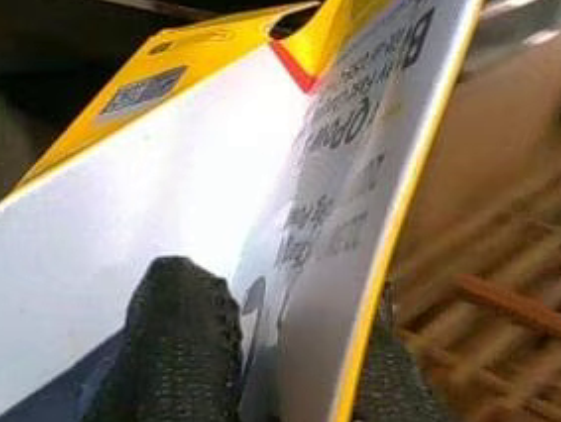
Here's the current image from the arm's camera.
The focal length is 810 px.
point column 18, row 209 distance from viewpoint - 4.3in
true distance point column 139, row 187 to point column 262, row 167 - 0.9in
farther one between point column 546, row 359 and point column 139, row 187 - point column 546, row 359
spatial distance point column 274, row 74 to point column 153, row 415 - 3.3in
less depth (point column 262, row 167 vs point column 141, row 64) - point column 262, row 167
camera-to-point column 153, row 415 distance - 2.6in
